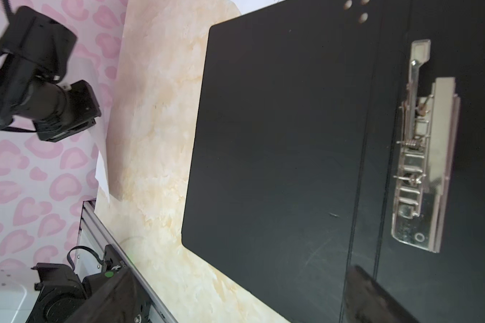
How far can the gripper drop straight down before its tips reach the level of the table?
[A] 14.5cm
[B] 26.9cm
A
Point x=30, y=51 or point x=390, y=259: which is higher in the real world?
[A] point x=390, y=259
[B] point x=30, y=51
B
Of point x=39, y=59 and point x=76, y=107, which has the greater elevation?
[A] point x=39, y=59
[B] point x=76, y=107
A
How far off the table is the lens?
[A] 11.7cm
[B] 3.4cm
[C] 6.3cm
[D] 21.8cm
D
